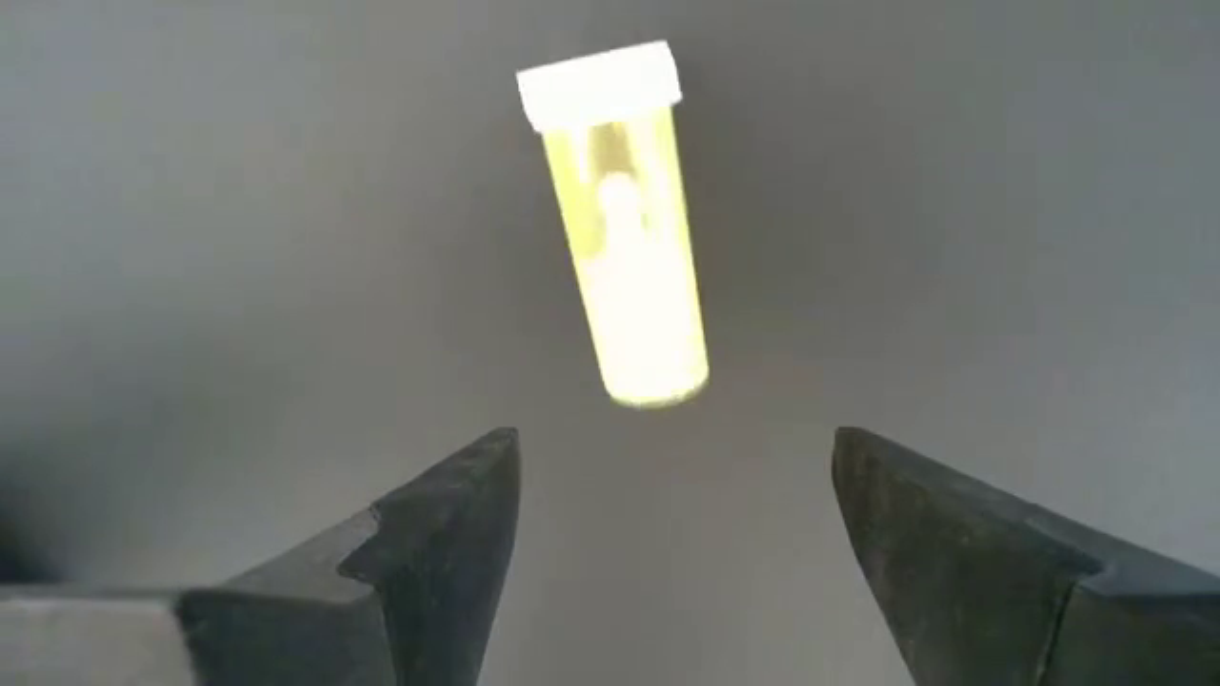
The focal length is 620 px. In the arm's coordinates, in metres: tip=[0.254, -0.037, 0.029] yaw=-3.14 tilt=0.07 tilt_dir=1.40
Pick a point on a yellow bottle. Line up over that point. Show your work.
Yellow bottle: pixel (614, 229)
Going straight down, the gripper lands at: (665, 401)
Error right in the picture ≈ -0.011 m
Error up in the picture ≈ 0.036 m
Picture right, in the arm's axes = (cos(yaw), sin(yaw)) = (cos(-3.14), sin(-3.14)) = (-1.000, -0.002)
Picture up, in the arm's axes = (-sin(yaw), cos(yaw)) = (0.002, -1.000)
Move = error right * picture right + error up * picture up = -0.011 * (-1.000, -0.002) + 0.036 * (0.002, -1.000) = (0.011, -0.036) m
Target = tip + move = (0.254, -0.037) + (0.011, -0.036) = (0.265, -0.073) m
Distance to move = sqrt(0.011^2 + (-0.036)^2) = 0.038 m
Already lined up (within 0.02 m)? 0.038 >= 0.02, so no
